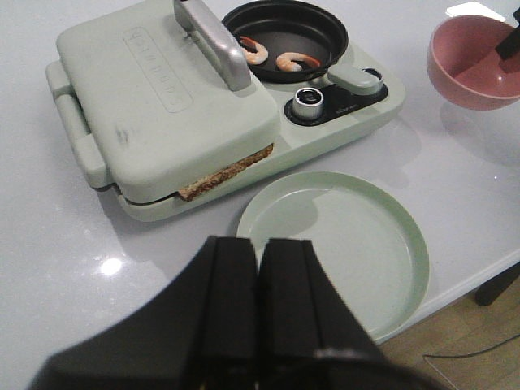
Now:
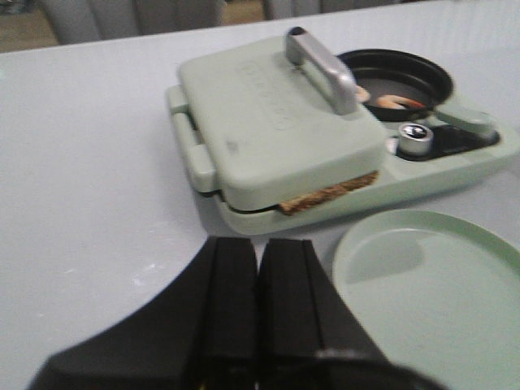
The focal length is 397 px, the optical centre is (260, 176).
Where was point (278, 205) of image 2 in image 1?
[177, 192]
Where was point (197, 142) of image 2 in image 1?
[86, 130]
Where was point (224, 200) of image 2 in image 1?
[121, 193]
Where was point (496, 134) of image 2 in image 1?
[384, 88]
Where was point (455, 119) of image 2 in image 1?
[345, 82]
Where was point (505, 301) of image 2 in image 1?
[387, 248]
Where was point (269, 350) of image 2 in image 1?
on the gripper
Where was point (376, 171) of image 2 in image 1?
[272, 144]
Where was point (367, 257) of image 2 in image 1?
[271, 223]
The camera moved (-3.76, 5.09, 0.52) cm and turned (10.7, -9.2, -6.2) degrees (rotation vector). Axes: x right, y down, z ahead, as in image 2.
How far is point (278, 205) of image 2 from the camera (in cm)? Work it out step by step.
In image 1: (177, 192)
Lens distortion: small
With the camera's turn undone = (177, 192) rotated by (-10.7, 9.2, 6.2) degrees = (236, 261)
Shift in y = 261 - 205 = 56 px
Pixels from centre = 261 - 176 = 85 px
Depth = (focal length * move down - pixels from centre * move ahead) / shift = (397 * 5.09 - 85 * 0.52) / 56 = (2020.73 - 44.2) / 56 = 1976.53 / 56 = 35.3 cm
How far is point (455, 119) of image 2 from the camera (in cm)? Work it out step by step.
In image 1: (345, 82)
Lens distortion: small
With the camera's turn undone = (345, 82) rotated by (-10.7, 9.2, 6.2) degrees = (418, 168)
Shift in y = 168 - 119 = 49 px
Pixels from centre = 168 - 176 = -8 px
Depth = (focal length * move down - pixels from centre * move ahead) / shift = (397 * 5.09 - (-8) * 0.52) / 49 = (2020.73 - (-4.16)) / 49 = 2024.89 / 49 = 41.3 cm
